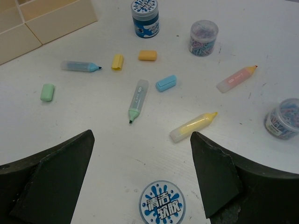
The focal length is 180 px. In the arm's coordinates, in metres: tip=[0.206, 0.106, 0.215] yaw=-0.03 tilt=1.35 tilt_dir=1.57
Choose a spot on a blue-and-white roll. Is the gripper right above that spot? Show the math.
Blue-and-white roll: pixel (162, 204)
Spot straight below the gripper: (157, 173)
Gap right in the picture: about 0.011 m
Gap up in the picture: about -0.051 m
Picture right, in the arm's axes = (cos(yaw), sin(yaw)) = (cos(-0.03), sin(-0.03)) = (1.000, -0.030)
Picture up, in the arm's axes = (-sin(yaw), cos(yaw)) = (0.030, 1.000)
Move = gap right * picture right + gap up * picture up = 0.011 * (1.000, -0.030) + (-0.051) * (0.030, 1.000) = (0.009, -0.051) m
Target = tip + move = (0.206, 0.106) + (0.009, -0.051) = (0.215, 0.055) m
Length of the move = sqrt(0.009^2 + (-0.051)^2) = 0.052 m
Lined up (within 0.02 m)? 0.052 >= 0.02, so no
